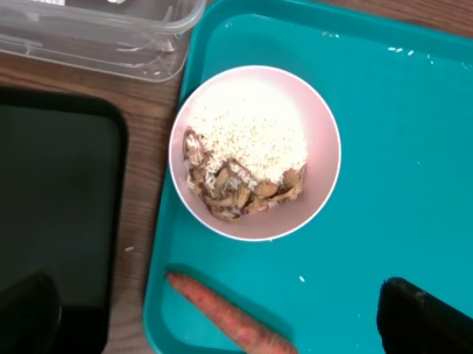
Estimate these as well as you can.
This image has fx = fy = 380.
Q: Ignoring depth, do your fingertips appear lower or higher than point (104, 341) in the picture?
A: higher
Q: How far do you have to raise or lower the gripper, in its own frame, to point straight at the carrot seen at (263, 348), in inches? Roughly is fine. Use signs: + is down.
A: +7
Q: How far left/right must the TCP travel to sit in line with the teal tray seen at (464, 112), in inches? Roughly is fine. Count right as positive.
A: +8
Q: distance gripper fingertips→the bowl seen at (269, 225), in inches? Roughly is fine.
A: 7
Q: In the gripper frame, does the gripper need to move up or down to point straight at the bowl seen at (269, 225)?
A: down
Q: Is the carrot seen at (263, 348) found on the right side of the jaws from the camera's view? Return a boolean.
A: true
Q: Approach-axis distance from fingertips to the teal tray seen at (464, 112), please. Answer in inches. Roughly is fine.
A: 10
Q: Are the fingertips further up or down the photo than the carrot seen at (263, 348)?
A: up
